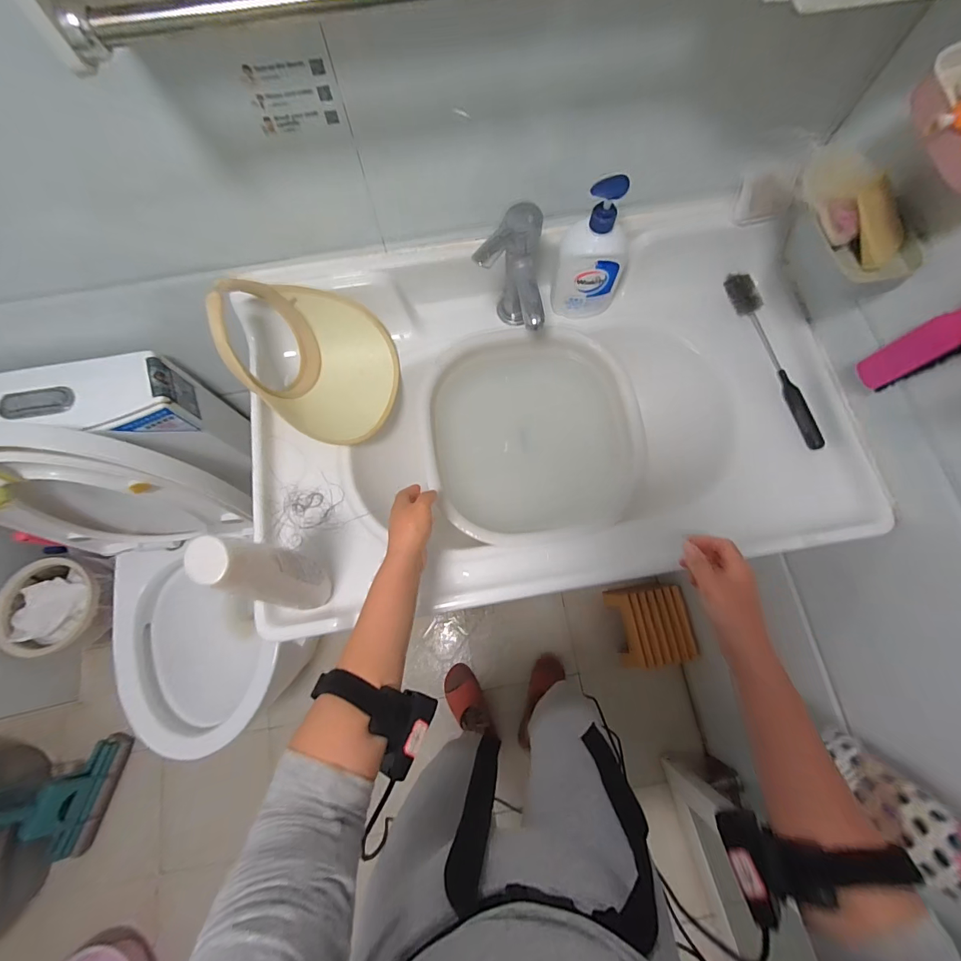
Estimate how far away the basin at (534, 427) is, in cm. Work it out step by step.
Edges: (426, 440), (643, 440)
Actual size across the line of sight ~ 32.6 cm
Size in pixels = 643 - 426 = 217 px
Focal length ~ 420 px
Depth = focal length * actual size / size in pixels = 420 * 32.6 / 217 = 63.1 cm
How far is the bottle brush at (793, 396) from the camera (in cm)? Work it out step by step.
Edges: (733, 274), (813, 451)
Actual size across the line of sight ~ 28.5 cm
Size in pixels = sqrt((813 - 733)**2 + (451 - 274)**2) = 194 px
Depth = focal length * actual size / size in pixels = 420 * 28.5 / 194 = 61.7 cm
